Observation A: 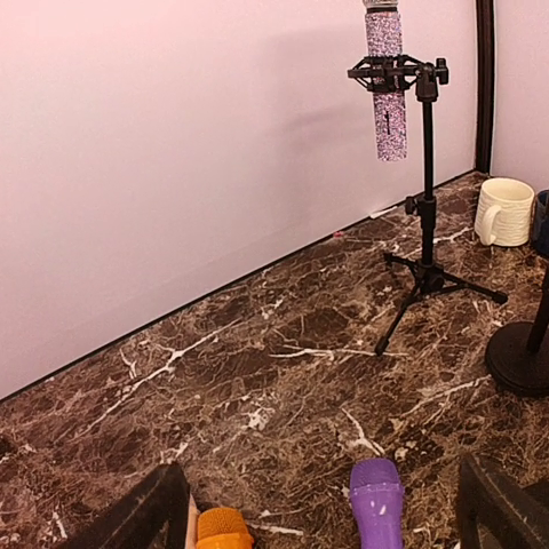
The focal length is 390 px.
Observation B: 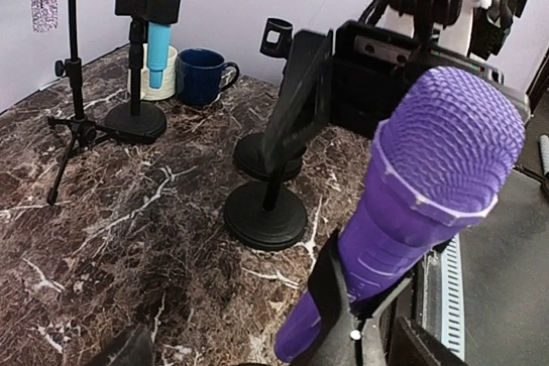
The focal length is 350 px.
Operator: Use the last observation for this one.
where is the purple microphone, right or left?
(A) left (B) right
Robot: B
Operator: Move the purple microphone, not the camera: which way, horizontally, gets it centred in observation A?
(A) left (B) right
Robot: A
